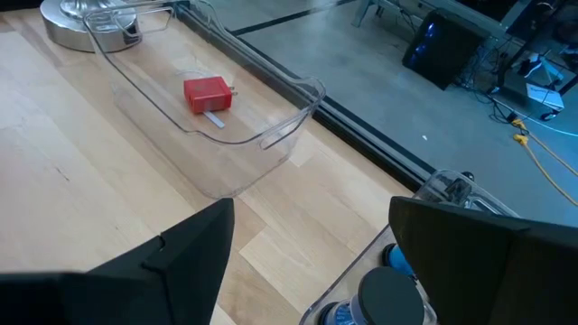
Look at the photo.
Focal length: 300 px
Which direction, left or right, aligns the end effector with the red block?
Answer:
I'd say left.
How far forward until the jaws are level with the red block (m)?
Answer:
Approximately 0.325 meters.
